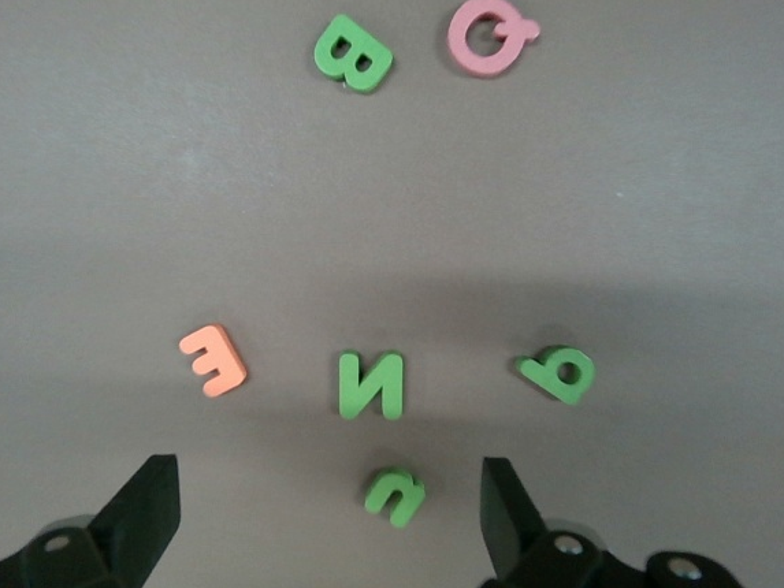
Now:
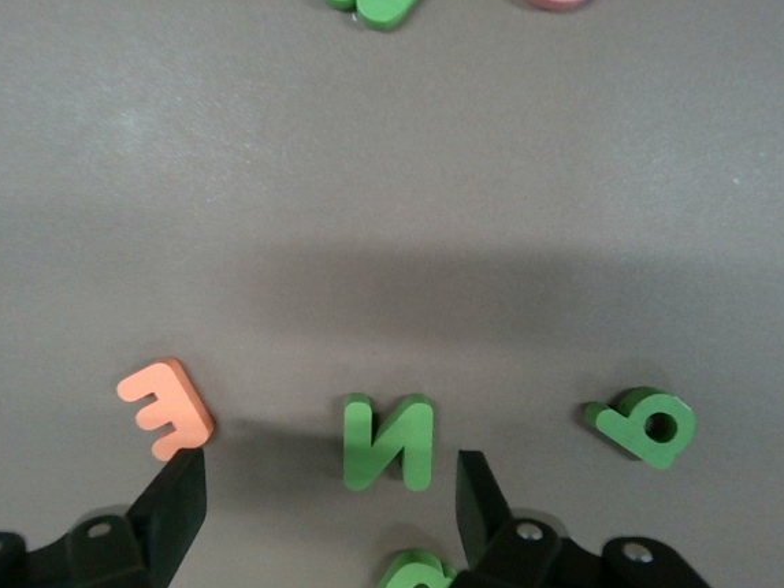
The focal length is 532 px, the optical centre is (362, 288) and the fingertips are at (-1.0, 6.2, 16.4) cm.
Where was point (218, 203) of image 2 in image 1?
[250, 213]
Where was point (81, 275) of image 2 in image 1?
[154, 265]
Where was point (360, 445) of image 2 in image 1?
[351, 386]
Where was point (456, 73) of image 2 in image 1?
[415, 122]
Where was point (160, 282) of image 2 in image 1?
[210, 269]
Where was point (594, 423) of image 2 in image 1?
[520, 369]
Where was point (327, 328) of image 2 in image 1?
[327, 302]
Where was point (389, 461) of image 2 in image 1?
[371, 397]
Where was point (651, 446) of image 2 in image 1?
[563, 387]
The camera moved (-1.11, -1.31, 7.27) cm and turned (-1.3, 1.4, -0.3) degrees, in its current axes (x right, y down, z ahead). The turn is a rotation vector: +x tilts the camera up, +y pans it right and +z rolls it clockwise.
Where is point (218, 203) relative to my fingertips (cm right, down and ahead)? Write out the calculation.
In image 1: (250, 213)
Lens distortion: small
Without the rotation = (250, 213) rotated by (1.3, -1.4, 0.3) degrees = (236, 200)
Disparity in x = 236 − 218 = 18 px
Pixels from centre = 236 − 362 = -126 px
Depth = (focal length × move right − pixels from centre × move ahead) ÷ disparity = (532 × (-1.11) − (-126) × 7.27) ÷ 18 = (-590.52 − (-916.02)) ÷ 18 = 325.5 ÷ 18 = 18.1 cm
Right of the camera = (x − centre x) × depth ÷ focal length = (218 − 362) × 18.1 ÷ 532 = -4.9 cm
Down from the camera = (y − centre y) × depth ÷ focal length = (203 − 288) × 18.1 ÷ 532 = -2.9 cm
Offset = (right, down, depth) − fingertips = (-4.9, -2.9, 18.1) − (-1.0, 6.2, 16.4) = (-3.9, -9.1, 1.7) cm
Would the fingertips close on that exact spot? no
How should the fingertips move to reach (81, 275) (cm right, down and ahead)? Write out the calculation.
In image 1: (154, 265)
Lens distortion: small
Without the rotation = (154, 265) rotated by (1.3, -1.4, 0.3) degrees = (139, 251)
Disparity in x = 139 − 81 = 58 px
Pixels from centre = 139 − 362 = -223 px
Depth = (focal length × move right − pixels from centre × move ahead) ÷ disparity = (532 × (-1.11) − (-223) × 7.27) ÷ 58 = (-590.52 − (-1621.21)) ÷ 58 = 1030.69 ÷ 58 = 17.8 cm
Right of the camera = (x − centre x) × depth ÷ focal length = (81 − 362) × 17.8 ÷ 532 = -9.4 cm
Down from the camera = (y − centre y) × depth ÷ focal length = (275 − 288) × 17.8 ÷ 532 = -0.4 cm
Offset = (right, down, depth) − fingertips = (-9.4, -0.4, 17.8) − (-1.0, 6.2, 16.4) = (-8.4, -6.6, 1.4) cm
Would the fingertips close on that exact spot? no
